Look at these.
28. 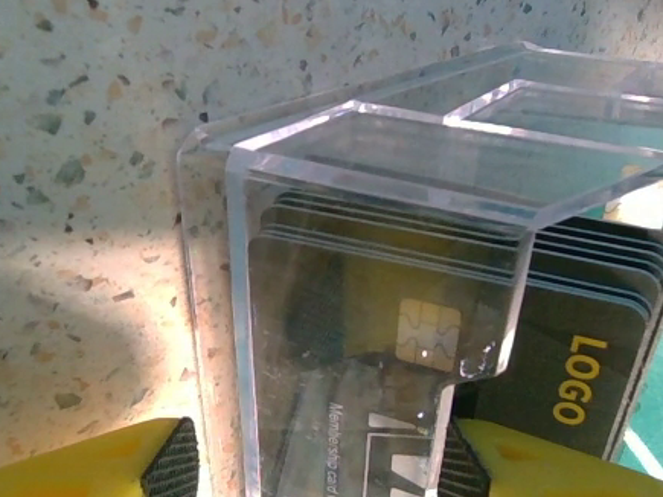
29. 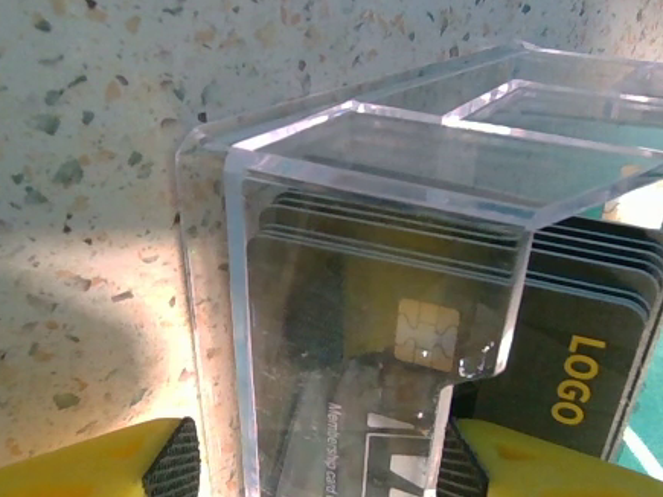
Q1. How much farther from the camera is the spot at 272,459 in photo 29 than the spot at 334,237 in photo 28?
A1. 2.7 centimetres.

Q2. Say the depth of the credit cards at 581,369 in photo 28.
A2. About 7.6 centimetres.

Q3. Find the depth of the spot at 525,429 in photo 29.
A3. About 8.1 centimetres.

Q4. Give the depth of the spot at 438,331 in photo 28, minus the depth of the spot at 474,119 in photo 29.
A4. -2.5 centimetres.

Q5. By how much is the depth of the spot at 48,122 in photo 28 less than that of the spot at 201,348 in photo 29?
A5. 3.4 centimetres.

